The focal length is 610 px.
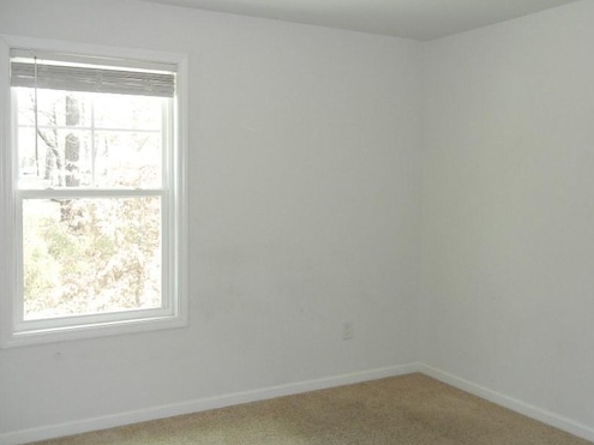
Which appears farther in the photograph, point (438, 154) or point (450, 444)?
point (438, 154)

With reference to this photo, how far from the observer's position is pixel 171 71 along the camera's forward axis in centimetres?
356

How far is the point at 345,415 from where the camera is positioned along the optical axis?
147 inches

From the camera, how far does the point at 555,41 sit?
3455 millimetres

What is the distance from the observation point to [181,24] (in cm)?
356

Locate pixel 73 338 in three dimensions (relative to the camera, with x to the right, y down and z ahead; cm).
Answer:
(-121, 63, 340)

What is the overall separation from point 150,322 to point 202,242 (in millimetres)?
544

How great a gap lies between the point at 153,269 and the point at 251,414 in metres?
1.05

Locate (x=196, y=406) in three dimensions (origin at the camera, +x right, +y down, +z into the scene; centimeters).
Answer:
(-61, 110, 375)

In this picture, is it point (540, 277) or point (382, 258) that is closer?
point (540, 277)

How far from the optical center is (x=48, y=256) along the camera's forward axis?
3.42m

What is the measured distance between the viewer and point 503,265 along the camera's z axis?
12.7 feet

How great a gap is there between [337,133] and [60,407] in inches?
92.5

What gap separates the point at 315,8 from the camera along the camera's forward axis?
3562mm

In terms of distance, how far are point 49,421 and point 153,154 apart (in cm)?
157

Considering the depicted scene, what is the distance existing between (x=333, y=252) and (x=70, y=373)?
1.78 meters

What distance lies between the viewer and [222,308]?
380 cm

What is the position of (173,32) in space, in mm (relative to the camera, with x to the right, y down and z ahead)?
(-714, -1096, 3545)

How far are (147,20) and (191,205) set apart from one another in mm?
1081

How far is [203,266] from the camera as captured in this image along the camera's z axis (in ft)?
12.2

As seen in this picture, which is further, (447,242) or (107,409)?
(447,242)
